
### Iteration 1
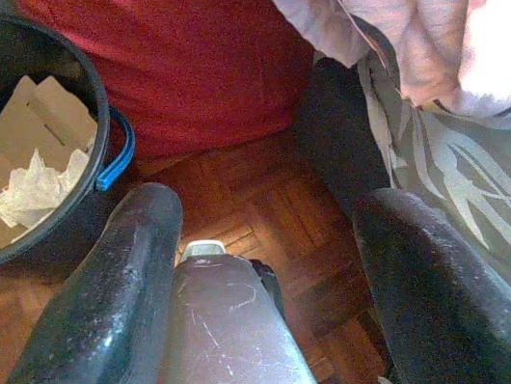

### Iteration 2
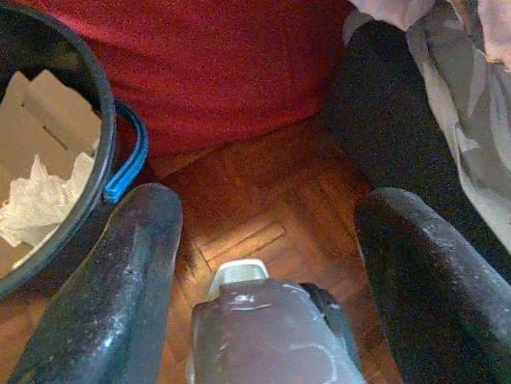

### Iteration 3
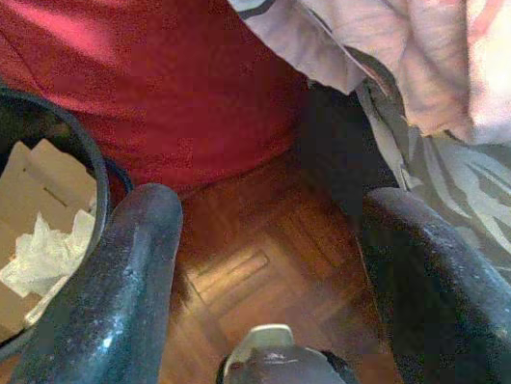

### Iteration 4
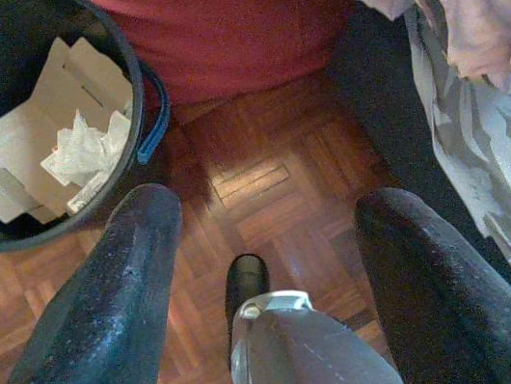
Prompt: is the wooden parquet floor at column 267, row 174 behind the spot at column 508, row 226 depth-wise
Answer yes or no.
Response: yes

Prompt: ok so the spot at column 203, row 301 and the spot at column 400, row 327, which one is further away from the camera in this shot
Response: the spot at column 203, row 301

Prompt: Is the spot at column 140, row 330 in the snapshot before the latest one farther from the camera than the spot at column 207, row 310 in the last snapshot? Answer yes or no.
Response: no

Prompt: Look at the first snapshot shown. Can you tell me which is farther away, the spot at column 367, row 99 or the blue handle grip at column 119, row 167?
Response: the spot at column 367, row 99

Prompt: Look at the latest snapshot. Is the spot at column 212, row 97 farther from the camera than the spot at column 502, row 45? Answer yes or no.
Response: yes

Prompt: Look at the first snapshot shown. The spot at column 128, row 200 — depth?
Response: 8.7 cm

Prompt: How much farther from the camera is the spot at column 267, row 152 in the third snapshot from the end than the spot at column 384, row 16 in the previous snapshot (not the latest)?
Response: 30.8 cm

